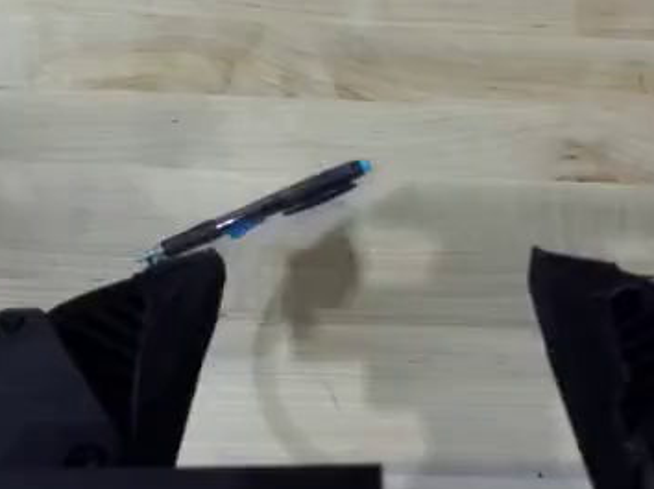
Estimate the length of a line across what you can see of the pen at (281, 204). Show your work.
Real size ≈ 14.7 cm
Opposite edges: (144, 263), (371, 166)
Size in the image = √((371 - 144)² + (263 - 166)²) = 247 px
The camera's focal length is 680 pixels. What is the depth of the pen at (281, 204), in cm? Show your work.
Depth = focal length · real size / size in the image = 680 · 14.7 / 247 = 40.5 cm
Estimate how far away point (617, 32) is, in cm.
42.2
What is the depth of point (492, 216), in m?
0.413
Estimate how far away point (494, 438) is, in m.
0.407
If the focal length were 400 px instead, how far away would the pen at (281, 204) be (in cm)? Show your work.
Depth = focal length · real size / size in the image = 400 · 14.7 / 247 = 23.8 cm
